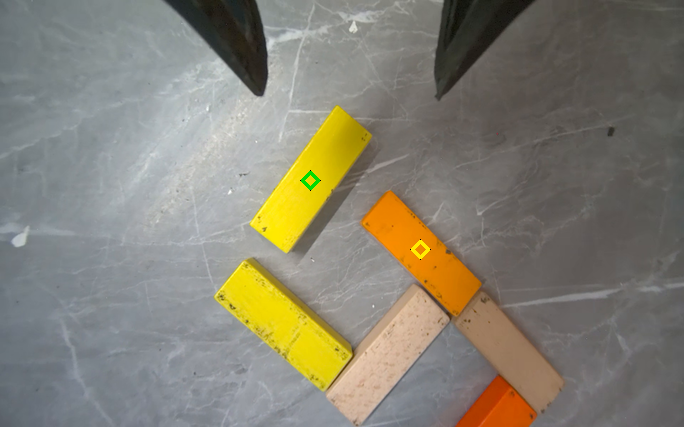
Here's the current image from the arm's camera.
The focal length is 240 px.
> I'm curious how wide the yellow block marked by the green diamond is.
2.9 cm
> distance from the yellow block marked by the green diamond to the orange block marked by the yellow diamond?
8.3 cm
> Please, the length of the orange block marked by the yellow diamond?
8.7 cm
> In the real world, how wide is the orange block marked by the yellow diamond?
2.8 cm
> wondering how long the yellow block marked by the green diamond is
8.9 cm
